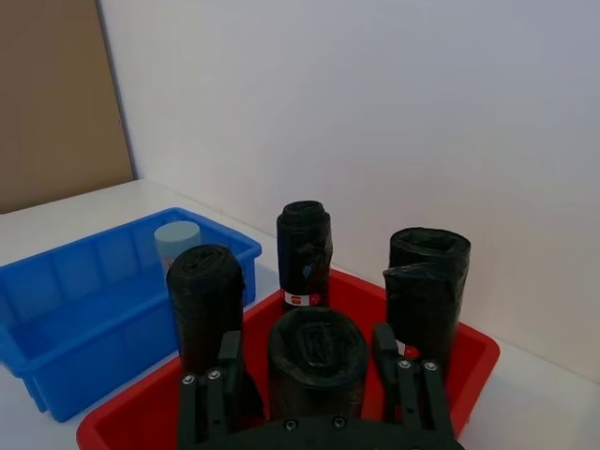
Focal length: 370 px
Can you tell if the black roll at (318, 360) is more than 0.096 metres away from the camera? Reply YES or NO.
YES
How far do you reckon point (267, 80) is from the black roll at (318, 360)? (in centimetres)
40.5 centimetres
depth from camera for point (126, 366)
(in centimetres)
32.4 centimetres
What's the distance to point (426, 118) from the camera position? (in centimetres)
35.1 centimetres
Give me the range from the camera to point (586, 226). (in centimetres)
29.2 centimetres
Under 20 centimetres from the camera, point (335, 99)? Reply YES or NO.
NO
